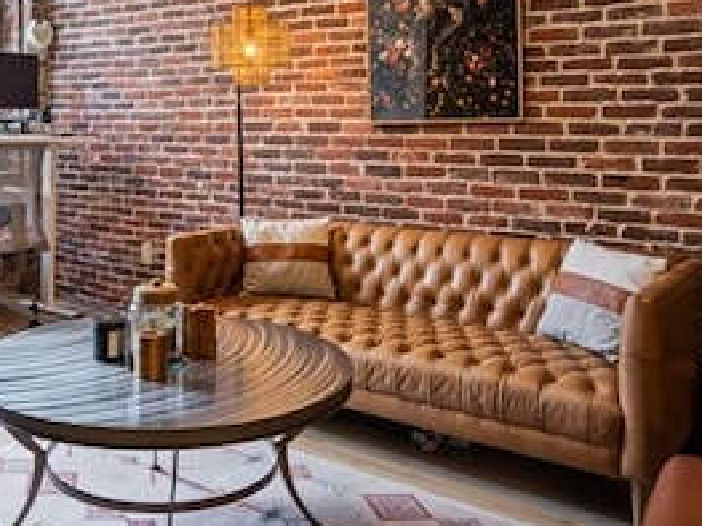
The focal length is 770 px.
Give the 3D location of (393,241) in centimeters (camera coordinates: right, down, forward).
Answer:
(17, -11, 368)

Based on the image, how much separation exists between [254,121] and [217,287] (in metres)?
1.07

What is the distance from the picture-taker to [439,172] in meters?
3.76

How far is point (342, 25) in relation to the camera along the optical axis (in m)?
3.89

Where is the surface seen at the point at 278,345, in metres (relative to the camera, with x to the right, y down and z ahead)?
(-0.24, 0.25, 2.50)

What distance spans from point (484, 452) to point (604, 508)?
0.50 m

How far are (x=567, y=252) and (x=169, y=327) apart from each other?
1.78m

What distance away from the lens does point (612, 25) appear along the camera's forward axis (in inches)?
130

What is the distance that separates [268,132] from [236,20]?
2.20 feet

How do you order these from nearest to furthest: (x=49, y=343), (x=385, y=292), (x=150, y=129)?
(x=49, y=343) < (x=385, y=292) < (x=150, y=129)

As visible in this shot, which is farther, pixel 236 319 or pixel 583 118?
pixel 583 118

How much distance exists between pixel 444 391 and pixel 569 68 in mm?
1496

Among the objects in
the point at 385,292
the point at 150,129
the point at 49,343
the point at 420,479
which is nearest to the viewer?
the point at 49,343

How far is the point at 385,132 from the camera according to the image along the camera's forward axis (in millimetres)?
3863

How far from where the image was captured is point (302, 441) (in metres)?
3.25

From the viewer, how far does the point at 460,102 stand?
142 inches

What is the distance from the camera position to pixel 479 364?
2893 millimetres

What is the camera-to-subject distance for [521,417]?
9.10ft

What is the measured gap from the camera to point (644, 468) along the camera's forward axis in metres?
2.62

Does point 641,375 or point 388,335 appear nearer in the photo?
point 641,375

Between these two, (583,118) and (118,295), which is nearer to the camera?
(583,118)

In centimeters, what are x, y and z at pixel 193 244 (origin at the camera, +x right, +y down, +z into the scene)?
(-74, -9, 354)

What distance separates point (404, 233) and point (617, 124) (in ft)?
3.26
